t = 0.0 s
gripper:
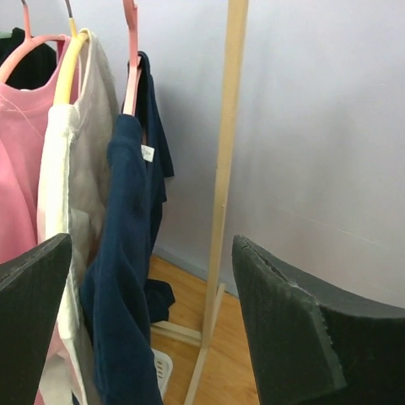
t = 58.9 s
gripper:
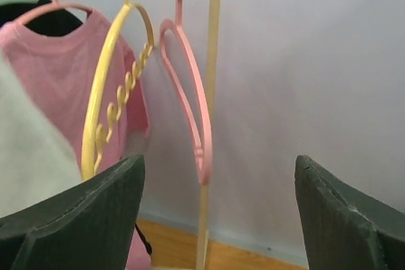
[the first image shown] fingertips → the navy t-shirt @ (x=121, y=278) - 5.1 centimetres.
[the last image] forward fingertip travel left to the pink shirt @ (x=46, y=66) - 23.9 centimetres.
